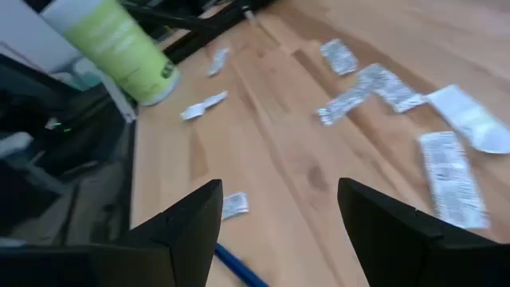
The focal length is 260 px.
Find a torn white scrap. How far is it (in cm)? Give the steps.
Location: (195, 111)
Edge pixels: (181, 117), (227, 96)
Apparent size = √((227 - 181)² + (117 - 96)²) = 51 px
Physical size ≈ 8.5 cm
Depth = focal length · physical size / apparent size = 260 · 8.5 / 51 = 43.3 cm
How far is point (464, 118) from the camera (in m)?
0.23
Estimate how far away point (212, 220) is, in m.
0.09
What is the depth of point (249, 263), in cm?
24.7
